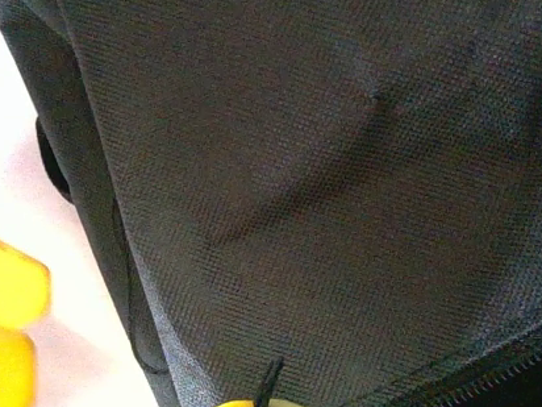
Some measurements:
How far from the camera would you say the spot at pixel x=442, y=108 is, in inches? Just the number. 5.2
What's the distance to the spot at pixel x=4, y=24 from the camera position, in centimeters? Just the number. 19.1
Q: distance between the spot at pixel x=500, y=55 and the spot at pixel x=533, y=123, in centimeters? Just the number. 1.8
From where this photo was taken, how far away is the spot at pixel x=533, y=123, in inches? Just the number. 5.0
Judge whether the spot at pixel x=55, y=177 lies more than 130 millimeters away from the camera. Yep
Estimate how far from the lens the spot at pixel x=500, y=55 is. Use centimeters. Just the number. 12.3
